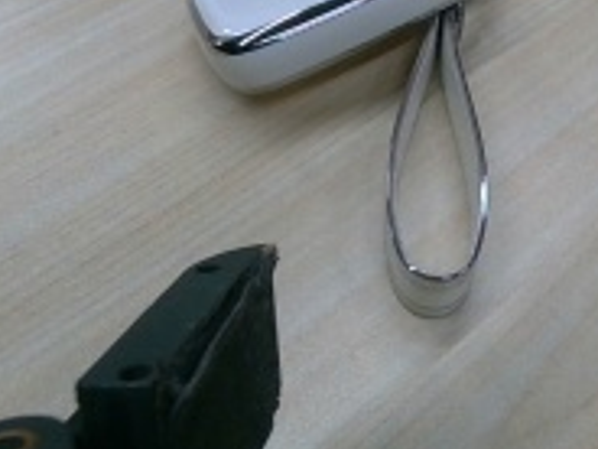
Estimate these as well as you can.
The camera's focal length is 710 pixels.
Q: Next, the distance between the surface at (466, 219) and the surface at (24, 125).
A: 4.0 inches
Q: Which object, the surface at (414, 444) or the surface at (24, 125), has more distance to the camera?
A: the surface at (24, 125)
Q: Give me the depth of the surface at (547, 180).
A: 6.1 inches
Q: Please tell me the depth of the surface at (466, 219) as seen from the camera.
A: 6.0 inches
Q: I'd like the distance from the camera to the surface at (144, 183).
A: 6.5 inches
Q: Range to the surface at (242, 144)?
A: 6.6 inches
Q: Camera distance of the surface at (440, 206)?
A: 6.1 inches
